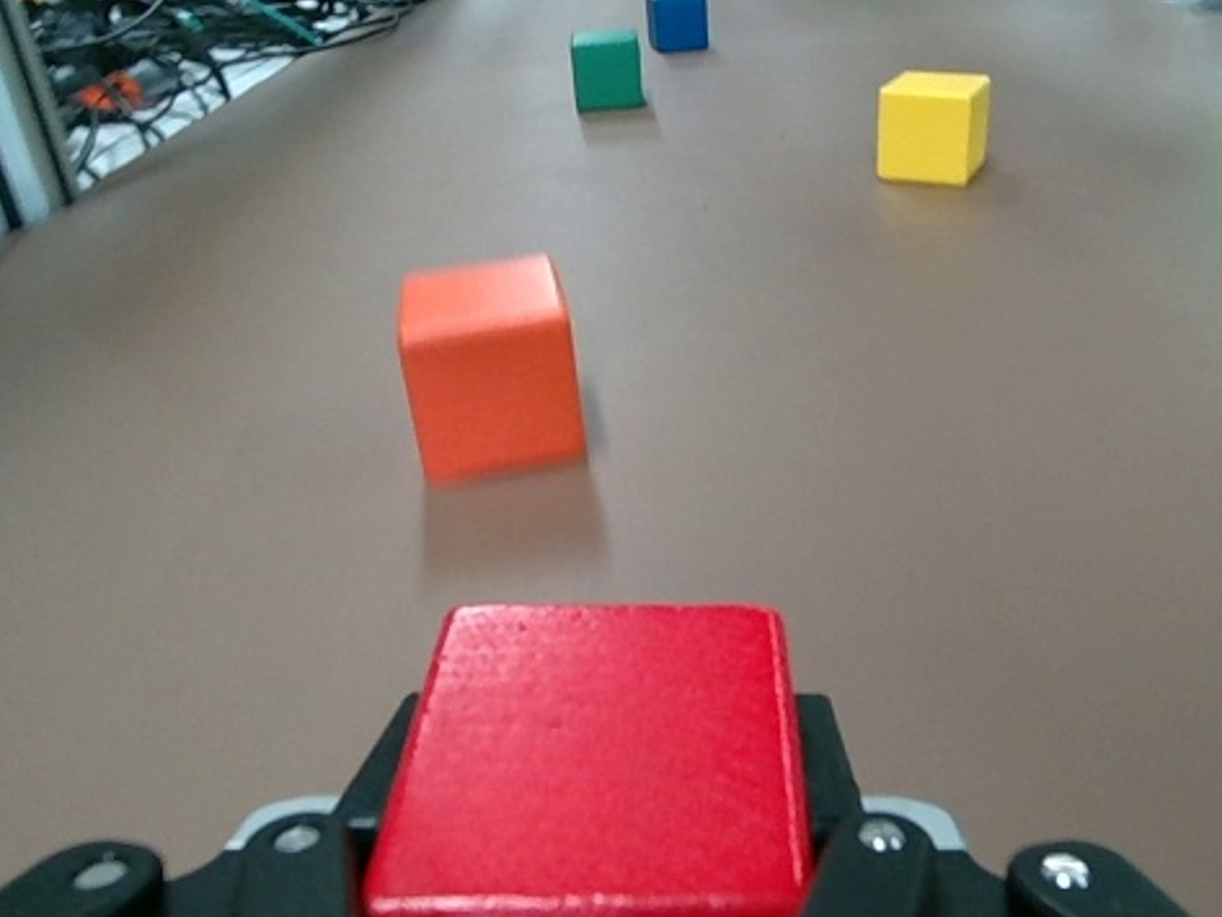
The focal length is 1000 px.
dist the red block located at [598, 807] to the blue block located at [678, 14]? Write numbers in words.
Ninety-one centimetres.

need width of the green block located at [603, 52]
Write numbers in words.
Five centimetres.

Estimate the camera's range to the blue block located at [678, 14]. Write numbers in words.
Ninety-four centimetres.

Which of these two is further from the camera: the green block located at [603, 52], the red block located at [598, 807]?
The green block.

